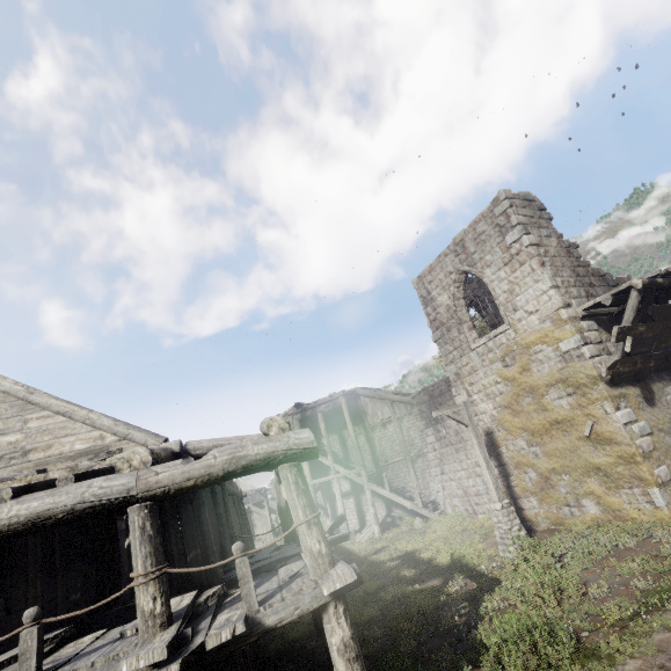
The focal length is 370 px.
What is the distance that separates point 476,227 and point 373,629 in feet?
45.5

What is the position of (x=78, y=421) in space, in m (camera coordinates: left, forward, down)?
(5.66, 8.37, 1.92)

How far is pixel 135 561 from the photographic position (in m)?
5.47

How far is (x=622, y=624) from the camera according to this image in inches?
245

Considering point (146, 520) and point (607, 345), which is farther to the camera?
point (607, 345)

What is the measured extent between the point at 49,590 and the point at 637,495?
555 inches

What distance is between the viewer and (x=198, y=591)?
6771 millimetres

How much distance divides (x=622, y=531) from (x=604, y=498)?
3.48 feet

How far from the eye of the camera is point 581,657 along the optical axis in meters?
5.79

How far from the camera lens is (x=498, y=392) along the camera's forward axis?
13979mm

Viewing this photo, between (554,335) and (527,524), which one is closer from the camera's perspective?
(554,335)

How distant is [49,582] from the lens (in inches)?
273

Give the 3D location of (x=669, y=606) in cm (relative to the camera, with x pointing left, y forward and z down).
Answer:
(-584, 610, 474)

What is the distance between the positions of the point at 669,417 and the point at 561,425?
312cm

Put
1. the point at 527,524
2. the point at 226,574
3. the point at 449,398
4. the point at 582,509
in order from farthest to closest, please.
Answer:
the point at 449,398
the point at 527,524
the point at 582,509
the point at 226,574

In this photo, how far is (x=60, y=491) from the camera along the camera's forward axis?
19.1 feet

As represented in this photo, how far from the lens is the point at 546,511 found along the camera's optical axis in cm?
1249

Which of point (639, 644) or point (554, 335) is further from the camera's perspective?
point (554, 335)

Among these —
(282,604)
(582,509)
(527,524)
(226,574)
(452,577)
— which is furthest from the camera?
(527,524)

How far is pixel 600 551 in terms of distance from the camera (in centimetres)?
913

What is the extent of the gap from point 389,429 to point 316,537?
72.3ft

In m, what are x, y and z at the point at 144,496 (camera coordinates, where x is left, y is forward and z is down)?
(3.00, 5.89, 2.56)

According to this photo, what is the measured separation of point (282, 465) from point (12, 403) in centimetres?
646
